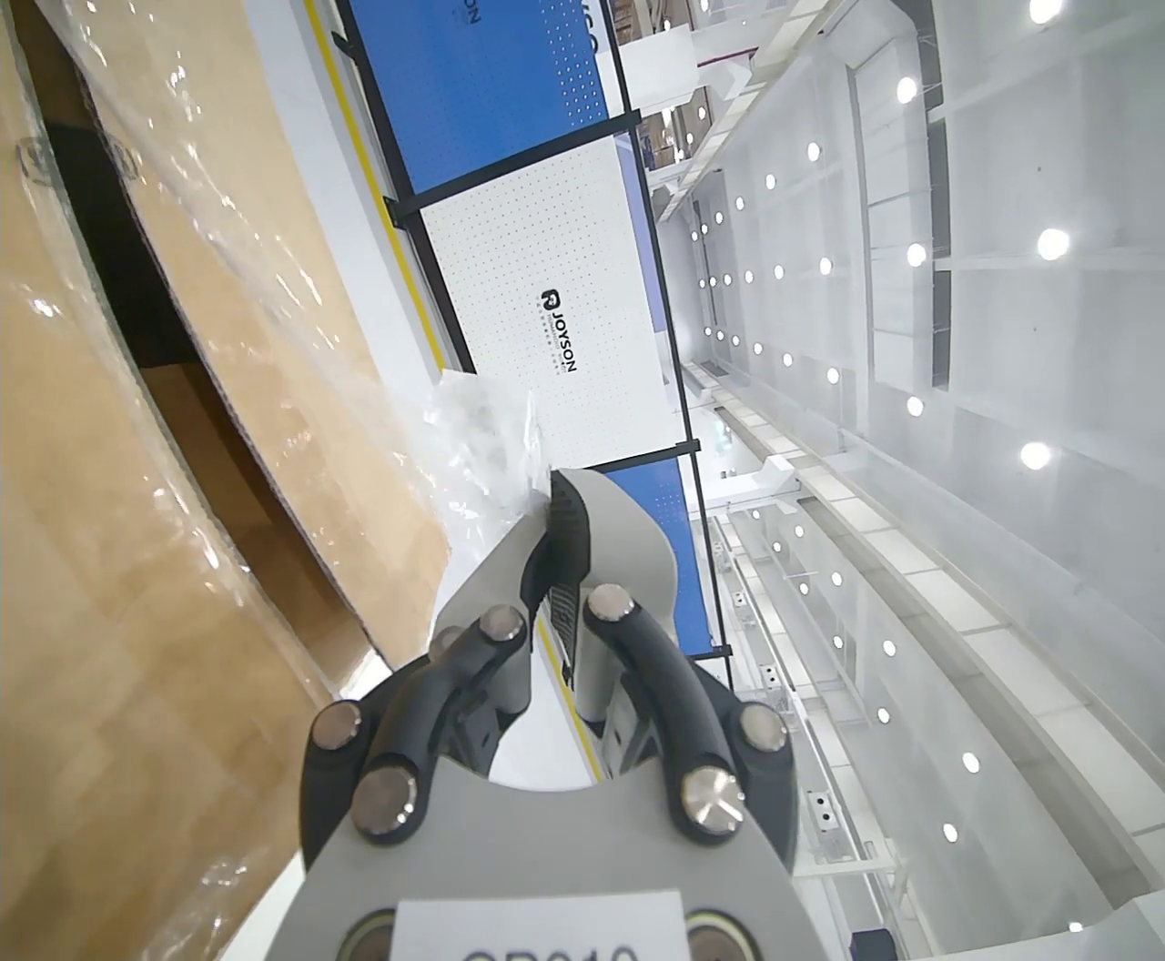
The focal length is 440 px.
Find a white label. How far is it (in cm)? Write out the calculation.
Location: (604, 925)
Edges: (394, 925), (684, 925)
Size in the image = 684 - 394 = 290 px
Physical size ~ 3.2 cm
Depth = focal length * physical size / size in the image = 440 * 3.2 / 290 = 4.9 cm
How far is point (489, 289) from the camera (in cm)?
214.2
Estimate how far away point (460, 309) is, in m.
2.199
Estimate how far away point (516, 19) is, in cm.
158.5
